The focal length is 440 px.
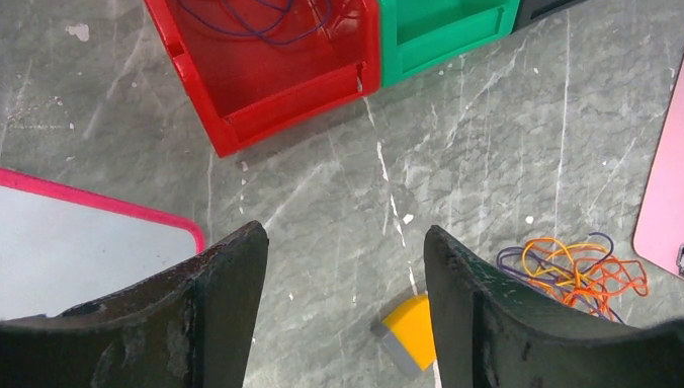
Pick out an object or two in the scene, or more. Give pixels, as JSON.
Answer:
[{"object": "red bin", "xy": [267, 86]}]

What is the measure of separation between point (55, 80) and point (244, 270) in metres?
0.243

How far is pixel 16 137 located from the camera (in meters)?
0.278

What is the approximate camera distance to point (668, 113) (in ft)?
1.342

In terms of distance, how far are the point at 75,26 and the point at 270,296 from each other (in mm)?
221

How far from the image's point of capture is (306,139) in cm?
32.2

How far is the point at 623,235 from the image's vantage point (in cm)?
39.2

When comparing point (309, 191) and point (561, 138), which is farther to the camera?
point (561, 138)

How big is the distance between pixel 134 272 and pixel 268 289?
0.104 meters

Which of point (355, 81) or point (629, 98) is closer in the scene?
point (355, 81)

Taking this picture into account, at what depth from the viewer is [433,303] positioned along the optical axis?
0.125 metres

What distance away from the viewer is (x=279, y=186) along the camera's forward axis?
317 millimetres

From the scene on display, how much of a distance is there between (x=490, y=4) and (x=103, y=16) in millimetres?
275

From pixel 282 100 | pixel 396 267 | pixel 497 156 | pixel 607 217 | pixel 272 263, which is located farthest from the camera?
pixel 607 217

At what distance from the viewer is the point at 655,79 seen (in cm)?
40.8

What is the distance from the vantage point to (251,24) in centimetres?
31.2

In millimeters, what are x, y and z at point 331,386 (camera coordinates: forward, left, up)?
(322, 7, -140)

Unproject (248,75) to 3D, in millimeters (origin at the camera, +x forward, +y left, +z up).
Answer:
(310, 66, 84)
